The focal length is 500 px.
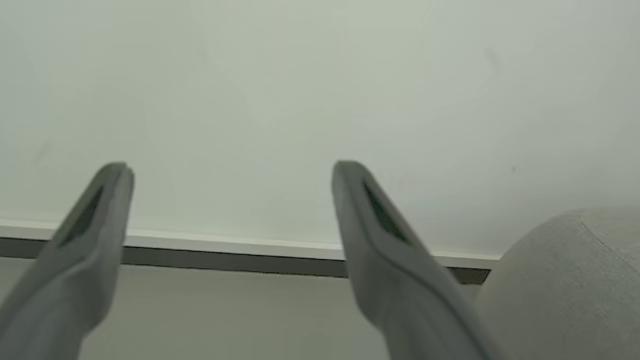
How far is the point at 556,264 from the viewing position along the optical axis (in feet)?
2.075

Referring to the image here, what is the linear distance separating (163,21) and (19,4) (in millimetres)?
177

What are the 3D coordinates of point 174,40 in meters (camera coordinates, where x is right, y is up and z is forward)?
(-0.186, 0.182, 0.615)

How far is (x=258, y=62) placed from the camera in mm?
670

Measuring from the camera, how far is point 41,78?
0.585 m

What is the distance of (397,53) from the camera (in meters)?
0.726

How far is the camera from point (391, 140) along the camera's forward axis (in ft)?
2.644

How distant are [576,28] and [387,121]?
304 mm

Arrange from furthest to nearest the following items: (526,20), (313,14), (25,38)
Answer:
(526,20)
(313,14)
(25,38)

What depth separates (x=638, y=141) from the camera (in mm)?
961

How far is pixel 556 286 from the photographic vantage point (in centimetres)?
62.3

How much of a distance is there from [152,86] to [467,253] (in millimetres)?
660

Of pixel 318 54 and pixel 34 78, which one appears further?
pixel 318 54

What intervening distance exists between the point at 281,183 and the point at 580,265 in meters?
0.394

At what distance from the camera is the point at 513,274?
0.682m

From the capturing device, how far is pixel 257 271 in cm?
86.7

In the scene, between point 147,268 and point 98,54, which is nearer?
point 98,54

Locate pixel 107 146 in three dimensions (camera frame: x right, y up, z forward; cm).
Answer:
(-29.9, 4.6, 66.5)

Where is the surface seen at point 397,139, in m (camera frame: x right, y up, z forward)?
(0.118, 0.065, 0.809)

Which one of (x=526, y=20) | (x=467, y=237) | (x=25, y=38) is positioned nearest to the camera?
(x=25, y=38)

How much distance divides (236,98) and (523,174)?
1.723 ft

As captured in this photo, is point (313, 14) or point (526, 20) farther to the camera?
point (526, 20)

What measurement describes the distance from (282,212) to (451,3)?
0.397 meters
